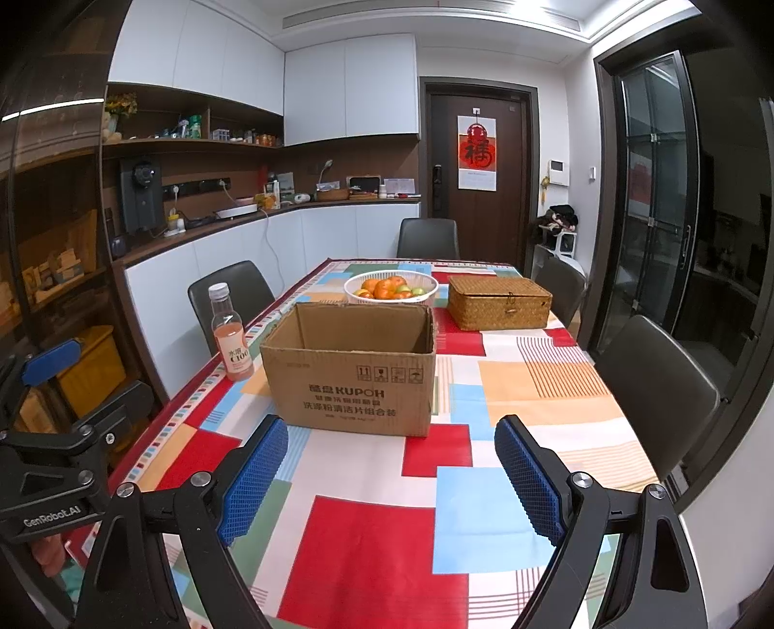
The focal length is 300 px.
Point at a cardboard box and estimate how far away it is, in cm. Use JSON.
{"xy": [350, 367], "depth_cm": 36.9}
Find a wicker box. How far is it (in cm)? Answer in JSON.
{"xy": [484, 302], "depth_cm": 69.0}
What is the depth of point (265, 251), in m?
1.671
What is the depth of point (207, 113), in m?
1.089
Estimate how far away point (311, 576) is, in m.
0.234
